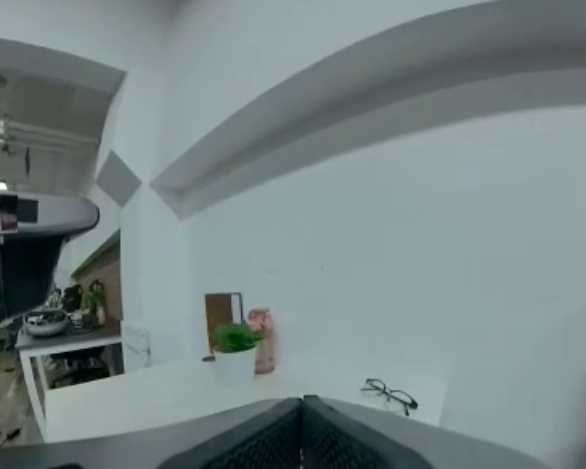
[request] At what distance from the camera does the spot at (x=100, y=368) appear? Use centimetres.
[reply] 227.9
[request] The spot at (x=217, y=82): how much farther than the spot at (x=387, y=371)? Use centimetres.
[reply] 27.4
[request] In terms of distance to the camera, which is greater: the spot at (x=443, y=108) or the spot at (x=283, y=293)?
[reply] spot at (x=283, y=293)
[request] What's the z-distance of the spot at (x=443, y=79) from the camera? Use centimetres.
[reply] 46.1
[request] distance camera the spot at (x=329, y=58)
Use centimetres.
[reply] 47.6
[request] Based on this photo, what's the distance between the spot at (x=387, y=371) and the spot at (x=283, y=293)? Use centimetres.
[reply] 35.1
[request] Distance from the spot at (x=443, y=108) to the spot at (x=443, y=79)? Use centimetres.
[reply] 7.8
